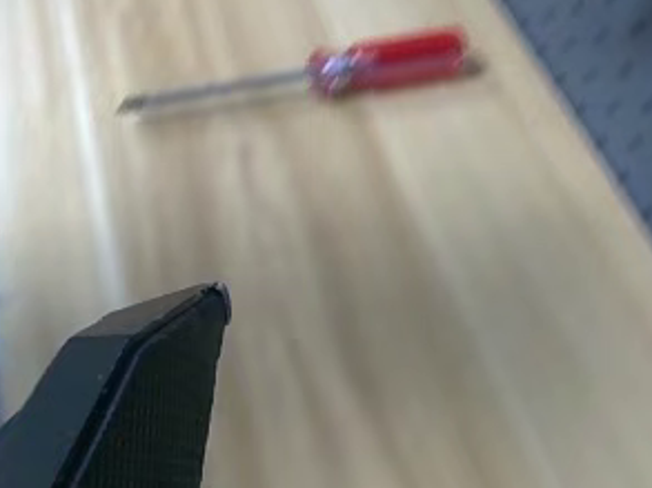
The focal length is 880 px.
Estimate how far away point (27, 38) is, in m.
0.472
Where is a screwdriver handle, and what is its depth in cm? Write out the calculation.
Pixel: (412, 59)
Edge pixels: (308, 75), (466, 51)
Size in pixels = sqrt((466 - 308)**2 + (75 - 51)**2) = 160 px
True size ~ 8.4 cm
Depth = focal length * true size / size in pixels = 880 * 8.4 / 160 = 46.2 cm
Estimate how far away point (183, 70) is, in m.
0.461
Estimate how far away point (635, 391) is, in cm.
36.3
